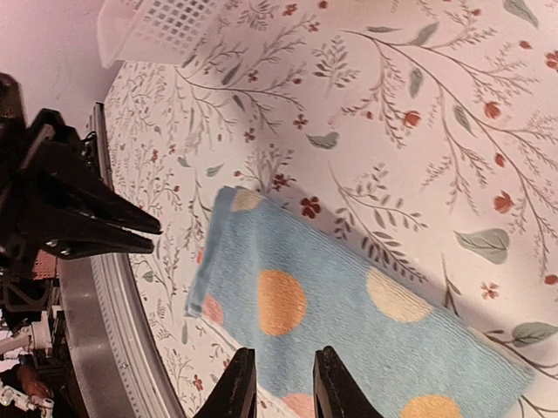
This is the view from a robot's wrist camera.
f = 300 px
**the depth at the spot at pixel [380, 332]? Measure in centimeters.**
15.6 centimeters

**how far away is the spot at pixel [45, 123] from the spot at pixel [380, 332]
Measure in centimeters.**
23.9 centimeters

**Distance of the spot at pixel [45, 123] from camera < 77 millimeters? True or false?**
false

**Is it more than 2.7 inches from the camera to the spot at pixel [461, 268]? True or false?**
true

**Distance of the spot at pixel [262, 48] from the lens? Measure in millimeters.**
265 millimeters

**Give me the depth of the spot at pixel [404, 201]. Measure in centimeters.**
17.1 centimeters

